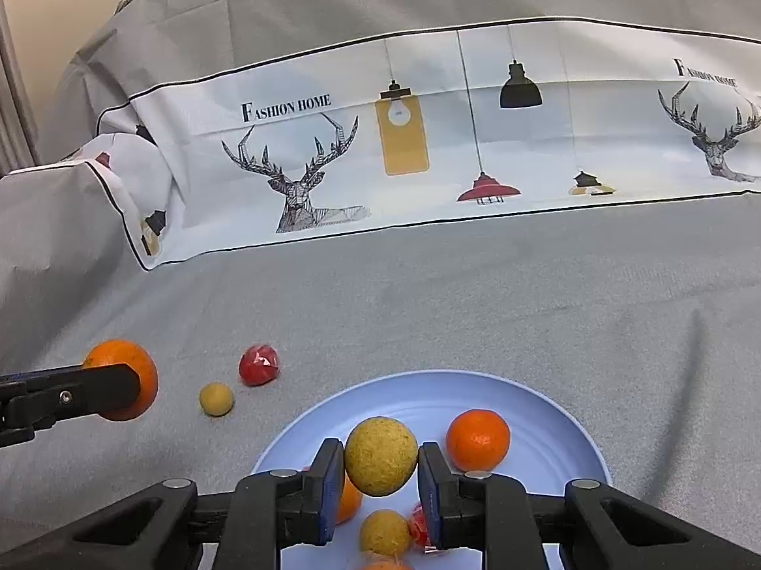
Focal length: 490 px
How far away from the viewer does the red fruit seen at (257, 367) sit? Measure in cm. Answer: 37.0
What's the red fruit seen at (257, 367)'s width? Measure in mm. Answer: 32
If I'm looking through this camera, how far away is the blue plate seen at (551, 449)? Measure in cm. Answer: 26.8
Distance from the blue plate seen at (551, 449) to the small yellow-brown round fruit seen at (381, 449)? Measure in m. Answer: 0.166
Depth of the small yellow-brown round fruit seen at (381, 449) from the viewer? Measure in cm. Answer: 13.8
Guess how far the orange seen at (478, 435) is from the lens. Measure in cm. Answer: 26.5
